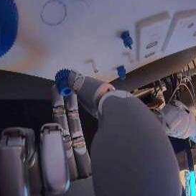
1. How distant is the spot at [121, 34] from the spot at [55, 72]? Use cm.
My estimate is 12.2 centimeters.
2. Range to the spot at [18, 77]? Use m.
0.124 meters from the camera.
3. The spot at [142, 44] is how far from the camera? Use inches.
Roughly 6.4 inches from the viewpoint.
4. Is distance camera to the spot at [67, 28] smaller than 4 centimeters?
No
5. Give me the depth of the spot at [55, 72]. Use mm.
Roughly 163 millimeters from the viewpoint.
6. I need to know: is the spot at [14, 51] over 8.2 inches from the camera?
No
